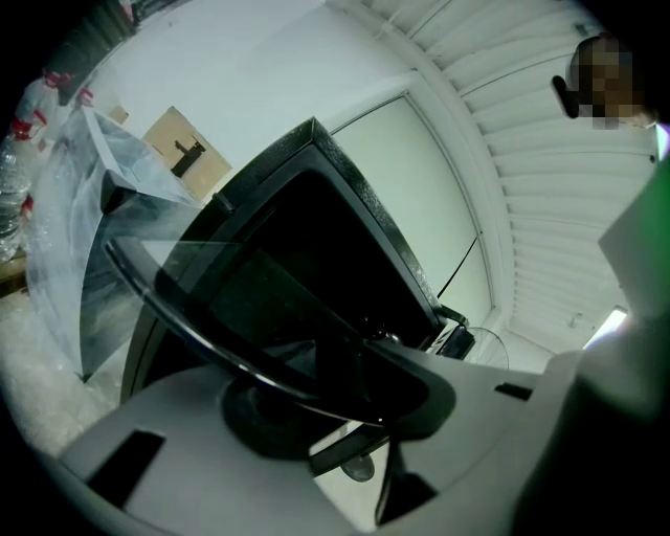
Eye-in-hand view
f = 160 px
pixel [246, 220] depth value:
12 centimeters
measured depth of pixel [442, 238]:
132 centimeters
farther one between pixel [464, 169] and pixel [305, 162]:
Pixel [464, 169]
pixel [464, 169] to pixel [442, 238] dist:
78 centimeters
farther object (pixel [474, 248] | pixel [361, 191]):
Pixel [474, 248]
